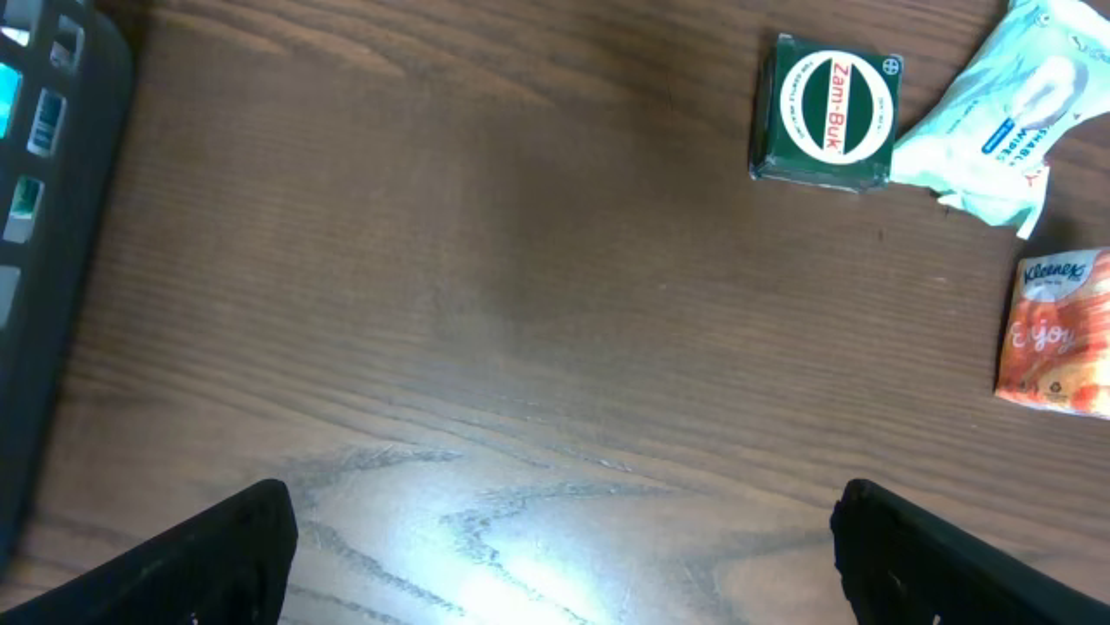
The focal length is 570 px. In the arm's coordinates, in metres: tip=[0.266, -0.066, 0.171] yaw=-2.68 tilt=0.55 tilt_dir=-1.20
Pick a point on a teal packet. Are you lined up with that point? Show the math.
Teal packet: pixel (1031, 87)
Where the gripper would land: (536, 416)
Error right in the picture ≈ 0.230 m
Error up in the picture ≈ 0.157 m
Picture right, in the arm's axes = (cos(yaw), sin(yaw)) = (cos(-2.68), sin(-2.68)) = (-0.895, -0.445)
Picture up, in the arm's axes = (-sin(yaw), cos(yaw)) = (0.445, -0.895)
Move = error right · picture right + error up · picture up = 0.230 · (-0.895, -0.445) + 0.157 · (0.445, -0.895) = (-0.136, -0.243) m
Target = tip + move = (0.266, -0.066) + (-0.136, -0.243) = (0.130, -0.309) m
Distance to move = √((-0.136)² + (-0.243)²) = 0.278 m
Lined up (within 0.02 m)? 0.278 ≥ 0.02, so no
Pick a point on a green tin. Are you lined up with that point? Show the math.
Green tin: pixel (826, 98)
Where the gripper would land: (536, 416)
Error right in the picture ≈ 0.135 m
Error up in the picture ≈ 0.152 m
Picture right, in the arm's axes = (cos(yaw), sin(yaw)) = (cos(-2.68), sin(-2.68)) = (-0.895, -0.445)
Picture up, in the arm's axes = (-sin(yaw), cos(yaw)) = (0.445, -0.895)
Move = error right · picture right + error up · picture up = 0.135 · (-0.895, -0.445) + 0.152 · (0.445, -0.895) = (-0.053, -0.196) m
Target = tip + move = (0.266, -0.066) + (-0.053, -0.196) = (0.213, -0.262) m
Distance to move = √((-0.053)² + (-0.196)²) = 0.203 m
Lined up (within 0.02 m)? 0.203 ≥ 0.02, so no
